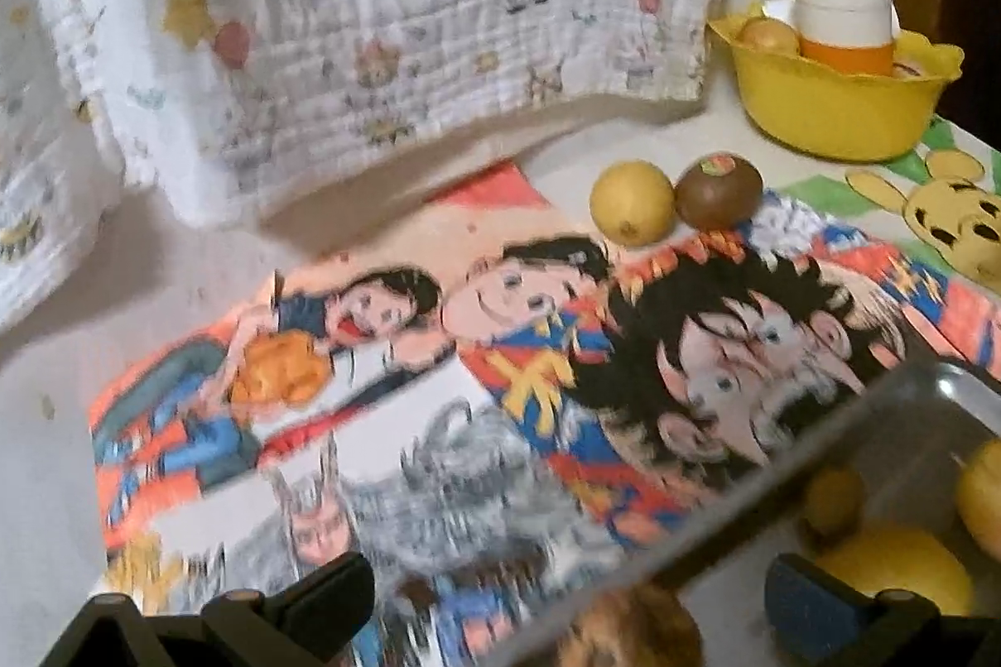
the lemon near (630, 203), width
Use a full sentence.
To grasp the lemon near (630, 203), the gripper must open about 2.1 in.
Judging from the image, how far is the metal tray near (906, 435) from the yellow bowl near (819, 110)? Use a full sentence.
In the real scene, the metal tray near (906, 435) and the yellow bowl near (819, 110) are separated by 10.9 in, point to point.
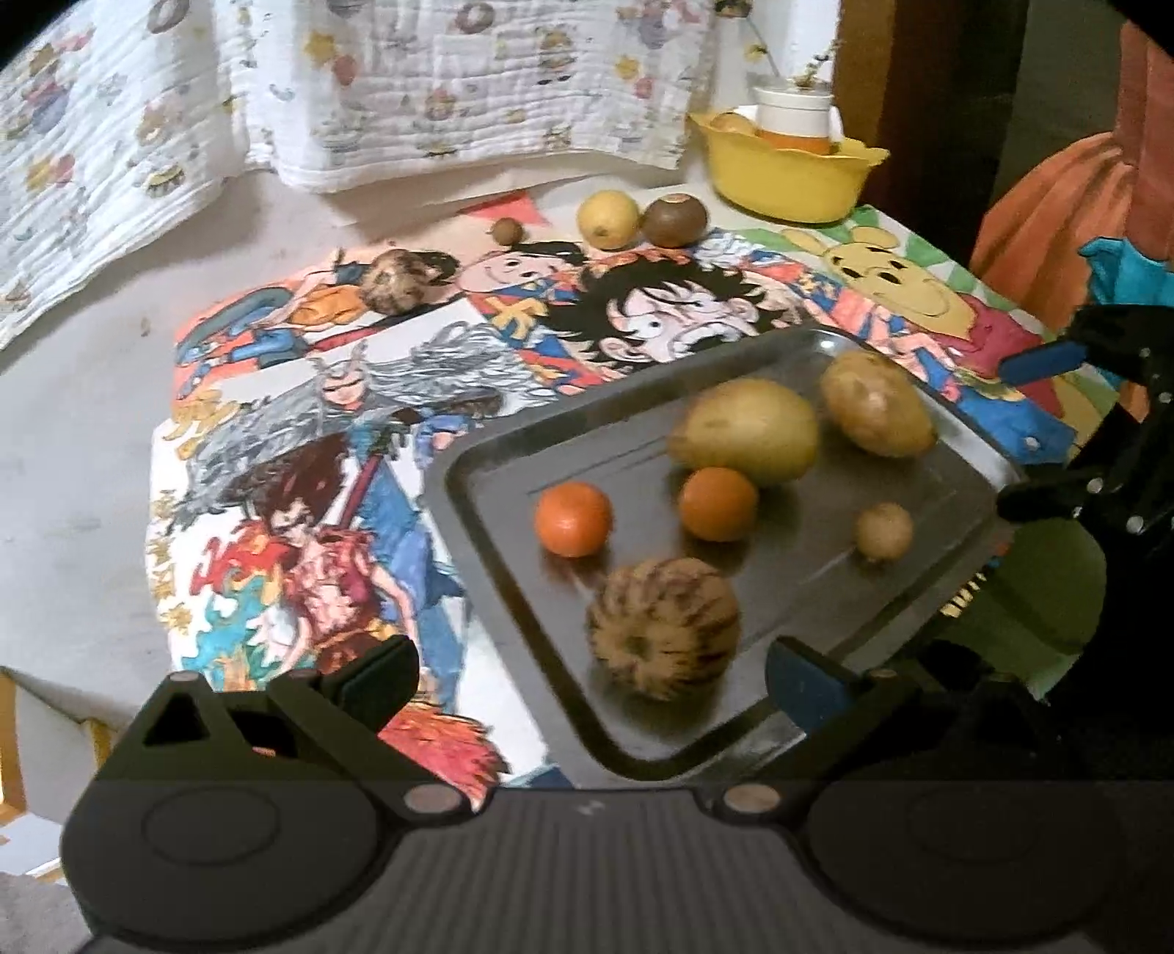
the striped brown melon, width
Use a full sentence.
To grasp the striped brown melon, the gripper must open about 2.1 in.
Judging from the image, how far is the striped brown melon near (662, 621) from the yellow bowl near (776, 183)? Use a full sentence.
In the real scene, the striped brown melon near (662, 621) and the yellow bowl near (776, 183) are separated by 19.5 in, point to point.
